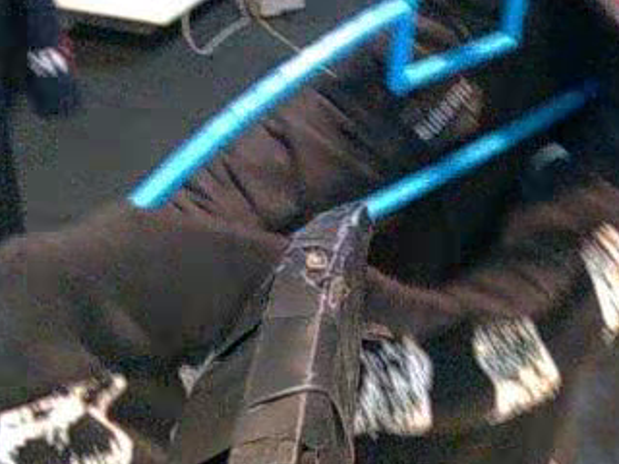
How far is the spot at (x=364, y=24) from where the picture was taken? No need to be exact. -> About 0.27 m.
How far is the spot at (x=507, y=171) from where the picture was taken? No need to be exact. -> About 0.32 m.
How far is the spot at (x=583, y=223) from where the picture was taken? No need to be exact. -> About 0.30 m.
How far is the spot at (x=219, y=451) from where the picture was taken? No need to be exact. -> About 0.08 m.
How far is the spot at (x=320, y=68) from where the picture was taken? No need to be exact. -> About 0.26 m.
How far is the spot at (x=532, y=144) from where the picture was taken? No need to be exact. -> About 0.33 m.
